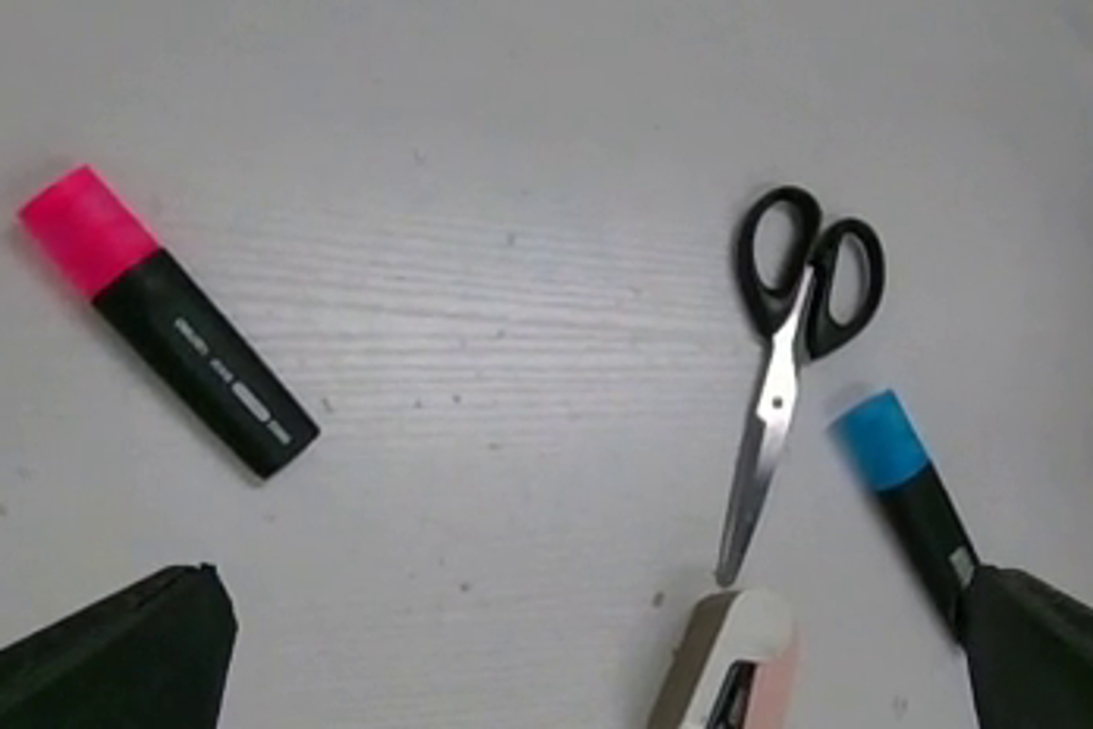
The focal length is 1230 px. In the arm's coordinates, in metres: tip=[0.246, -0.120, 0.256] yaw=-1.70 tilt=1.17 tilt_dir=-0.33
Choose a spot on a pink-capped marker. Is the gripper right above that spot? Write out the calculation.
Pink-capped marker: at (168, 315)
Spot straight below the gripper: (268, 691)
Gap right in the image: about -0.038 m
Gap up in the image: about 0.106 m
Image right, in the arm's axes = (cos(yaw), sin(yaw)) = (cos(-1.70), sin(-1.70)) = (-0.129, -0.992)
Image up, in the arm's axes = (-sin(yaw), cos(yaw)) = (0.992, -0.129)
Move = gap right * image right + gap up * image up = -0.038 * (-0.129, -0.992) + 0.106 * (0.992, -0.129) = (0.110, 0.024) m
Goal = tip + move = (0.246, -0.120) + (0.110, 0.024) = (0.356, -0.096) m
Distance to move = sqrt(0.110^2 + 0.024^2) = 0.113 m
Lined up (within 0.02 m)? 0.113 >= 0.02, so no
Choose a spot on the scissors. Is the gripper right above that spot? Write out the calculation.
Scissors: at (789, 331)
Spot straight below the gripper: (268, 691)
Gap right in the image: about 0.183 m
Gap up in the image: about 0.136 m
Image right, in the arm's axes = (cos(yaw), sin(yaw)) = (cos(-1.70), sin(-1.70)) = (-0.129, -0.992)
Image up, in the arm's axes = (-sin(yaw), cos(yaw)) = (0.992, -0.129)
Move = gap right * image right + gap up * image up = 0.183 * (-0.129, -0.992) + 0.136 * (0.992, -0.129) = (0.111, -0.199) m
Goal = tip + move = (0.246, -0.120) + (0.111, -0.199) = (0.357, -0.319) m
Distance to move = sqrt(0.111^2 + (-0.199)^2) = 0.228 m
Lined up (within 0.02 m)? 0.228 >= 0.02, so no
